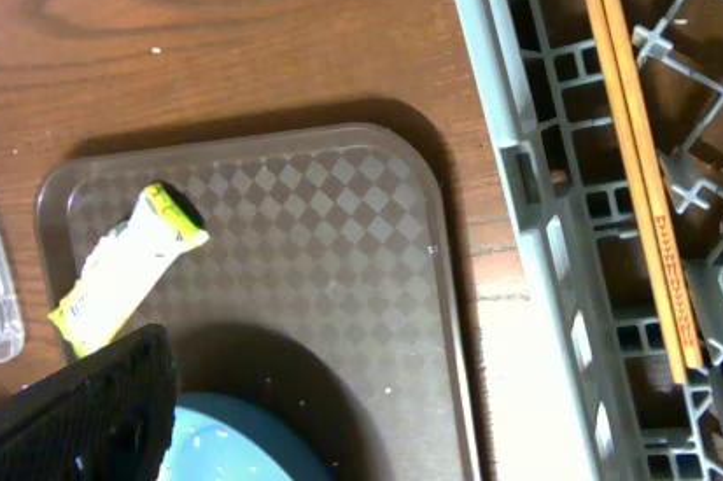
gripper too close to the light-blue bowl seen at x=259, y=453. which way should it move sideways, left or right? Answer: right
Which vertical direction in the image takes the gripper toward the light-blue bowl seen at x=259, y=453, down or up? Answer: down
